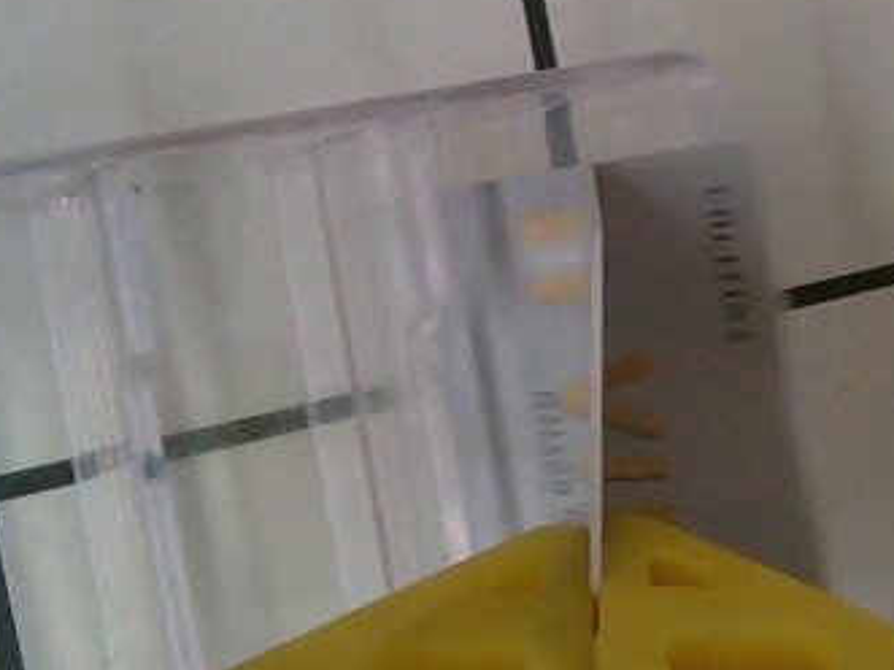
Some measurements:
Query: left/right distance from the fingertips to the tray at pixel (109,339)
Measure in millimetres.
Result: Left 72 millimetres
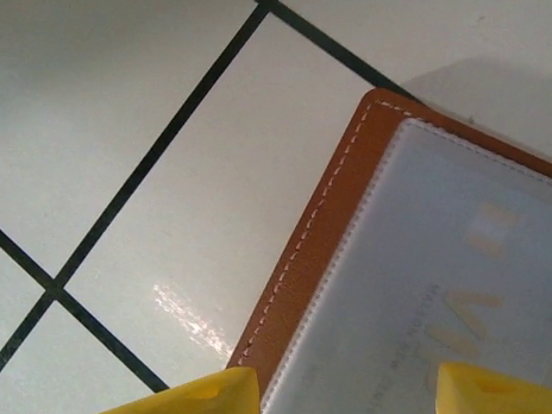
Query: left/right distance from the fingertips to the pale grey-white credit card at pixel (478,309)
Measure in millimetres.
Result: Right 31 millimetres
